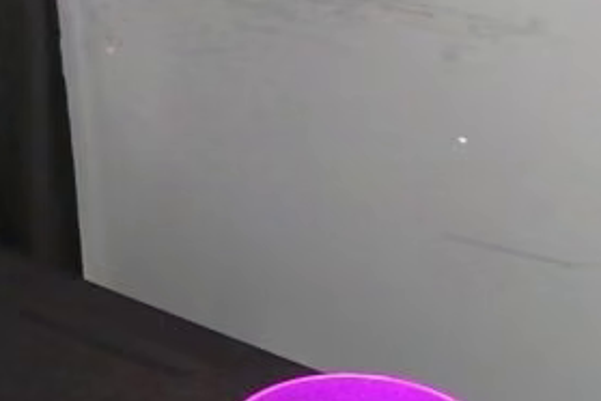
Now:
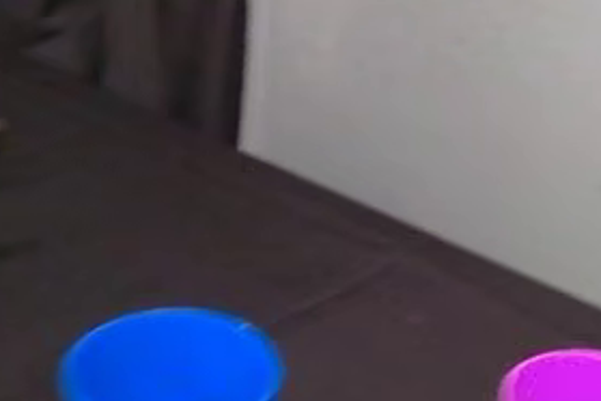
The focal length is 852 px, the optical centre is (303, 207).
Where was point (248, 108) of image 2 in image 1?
[83, 191]
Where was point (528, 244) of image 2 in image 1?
[385, 301]
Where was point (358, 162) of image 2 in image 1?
[204, 232]
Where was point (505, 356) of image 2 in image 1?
out of view
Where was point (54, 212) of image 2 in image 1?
out of view
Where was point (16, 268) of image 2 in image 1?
out of view
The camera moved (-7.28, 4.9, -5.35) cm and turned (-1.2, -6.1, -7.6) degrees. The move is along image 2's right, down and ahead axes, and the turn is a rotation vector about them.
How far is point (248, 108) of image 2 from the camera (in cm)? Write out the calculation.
Match in image 1: (83, 191)
Lens distortion: small
With the camera's turn undone = (83, 191) rotated by (1.2, 6.1, 7.6) degrees = (182, 151)
Parallax in x = 182 - 248 = -66 px
Pixels from centre = 182 - 303 = -121 px
Depth = (focal length * move right - pixels from centre * move ahead) / parallax = (852 * (-7.28) - (-121) * (-5.35)) / (-66) = (-6202.56 - 647.35) / (-66) = -6849.91 / (-66) = 103.8 cm
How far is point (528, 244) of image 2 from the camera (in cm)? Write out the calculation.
Match in image 1: (385, 301)
Lens distortion: small
With the camera's turn undone = (385, 301) rotated by (1.2, 6.1, 7.6) degrees = (465, 301)
Parallax in x = 465 - 528 = -63 px
Pixels from centre = 465 - 303 = 162 px
Depth = (focal length * move right - pixels from centre * move ahead) / parallax = (852 * (-7.28) - 162 * (-5.35)) / (-63) = (-6202.56 - (-866.7)) / (-63) = -5335.86 / (-63) = 84.7 cm
